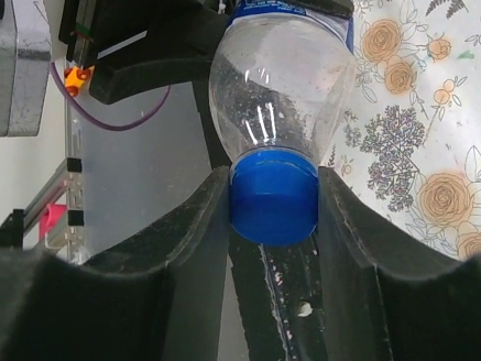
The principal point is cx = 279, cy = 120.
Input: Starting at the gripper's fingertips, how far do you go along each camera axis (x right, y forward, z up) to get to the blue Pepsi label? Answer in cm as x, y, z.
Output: -1.1, 5.4, 7.3
